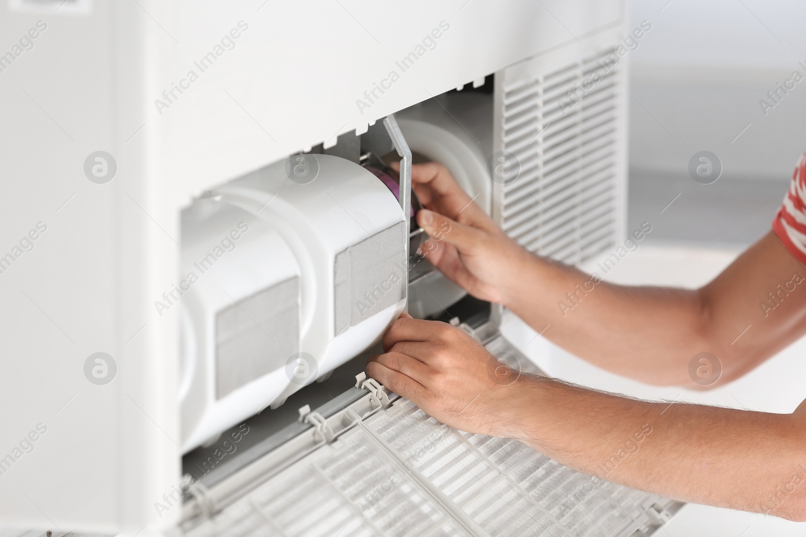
For a two-finger grasp, how wide is the vent grille at column 565, row 158? 15 cm.
What's the spatial distance between the pink component at column 389, row 183 and the gray filter pad at column 256, row 335? 29 cm.
hey which is further back, the pink component at column 389, row 183 or the gray filter pad at column 256, row 335 The pink component.
Can you tell me whether the gray filter pad at column 256, row 335 or the vent grille at column 565, row 158 is the bigger object? The vent grille.
Compute the depth of the white plastic housing at column 264, row 263 in camera coordinates. 116 cm.
